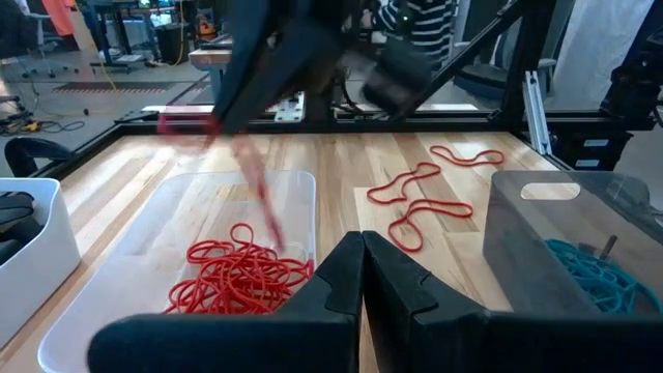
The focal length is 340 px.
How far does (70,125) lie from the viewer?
3.210m

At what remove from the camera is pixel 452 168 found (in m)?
0.501

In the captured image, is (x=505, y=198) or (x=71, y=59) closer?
(x=505, y=198)

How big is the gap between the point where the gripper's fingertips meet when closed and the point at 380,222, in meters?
0.279

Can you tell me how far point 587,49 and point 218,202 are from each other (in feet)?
10.136

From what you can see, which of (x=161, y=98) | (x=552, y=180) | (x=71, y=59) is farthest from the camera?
(x=71, y=59)

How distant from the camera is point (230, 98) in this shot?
181mm

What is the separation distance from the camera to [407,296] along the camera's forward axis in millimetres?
64

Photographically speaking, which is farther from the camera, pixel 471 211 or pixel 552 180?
pixel 471 211

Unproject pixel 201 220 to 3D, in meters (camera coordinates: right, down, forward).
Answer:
(-0.153, 0.035, 0.387)

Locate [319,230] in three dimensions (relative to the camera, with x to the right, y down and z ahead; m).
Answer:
(-0.016, 0.045, 0.373)

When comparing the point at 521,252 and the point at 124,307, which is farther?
the point at 124,307

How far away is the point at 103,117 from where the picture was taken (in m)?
3.417

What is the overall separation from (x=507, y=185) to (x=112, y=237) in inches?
15.96

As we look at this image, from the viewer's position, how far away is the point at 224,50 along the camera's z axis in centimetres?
157.3

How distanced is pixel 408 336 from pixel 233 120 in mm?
153

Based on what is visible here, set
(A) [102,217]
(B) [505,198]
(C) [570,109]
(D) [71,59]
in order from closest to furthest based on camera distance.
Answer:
(B) [505,198], (A) [102,217], (C) [570,109], (D) [71,59]

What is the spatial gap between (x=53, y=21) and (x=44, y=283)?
20.204 ft

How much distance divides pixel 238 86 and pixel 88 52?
6.191m

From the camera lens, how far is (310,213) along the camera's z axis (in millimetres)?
400

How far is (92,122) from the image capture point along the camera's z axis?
329.2 centimetres

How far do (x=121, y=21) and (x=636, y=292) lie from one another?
6.251 m

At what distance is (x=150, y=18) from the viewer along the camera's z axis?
496.2 cm

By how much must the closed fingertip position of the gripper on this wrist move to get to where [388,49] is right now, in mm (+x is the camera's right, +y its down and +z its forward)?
(22, -100, 83)

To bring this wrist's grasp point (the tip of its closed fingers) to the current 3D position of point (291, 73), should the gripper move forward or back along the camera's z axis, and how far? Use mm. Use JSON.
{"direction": "forward", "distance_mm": 76}

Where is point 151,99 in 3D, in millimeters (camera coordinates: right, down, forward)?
(-2154, -1058, 3936)

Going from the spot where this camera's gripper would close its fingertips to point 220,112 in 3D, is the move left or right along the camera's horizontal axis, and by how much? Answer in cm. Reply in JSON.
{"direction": "left", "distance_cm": 7.2}
